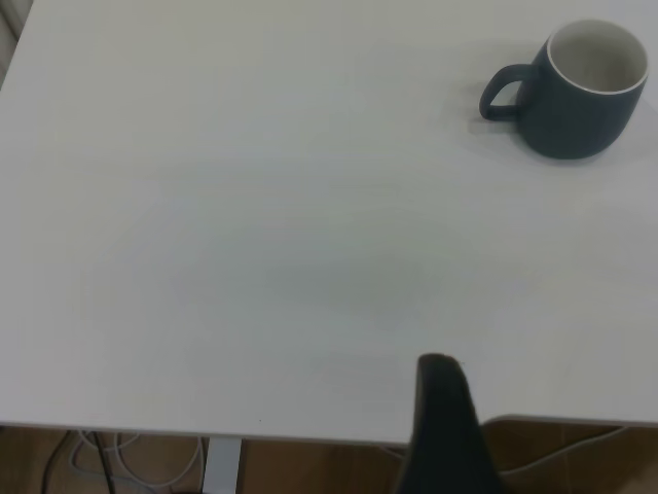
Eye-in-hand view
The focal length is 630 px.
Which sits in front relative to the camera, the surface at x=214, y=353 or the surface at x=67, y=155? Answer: The surface at x=214, y=353
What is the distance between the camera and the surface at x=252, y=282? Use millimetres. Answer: Approx. 505 millimetres
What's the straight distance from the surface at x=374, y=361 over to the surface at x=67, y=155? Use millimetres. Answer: Approx. 321 millimetres
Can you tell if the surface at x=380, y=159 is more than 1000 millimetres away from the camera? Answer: No
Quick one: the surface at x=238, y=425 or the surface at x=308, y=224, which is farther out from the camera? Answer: The surface at x=308, y=224
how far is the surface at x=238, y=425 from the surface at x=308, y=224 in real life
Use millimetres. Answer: Approx. 172 millimetres
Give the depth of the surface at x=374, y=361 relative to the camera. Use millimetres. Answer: Approx. 479 millimetres
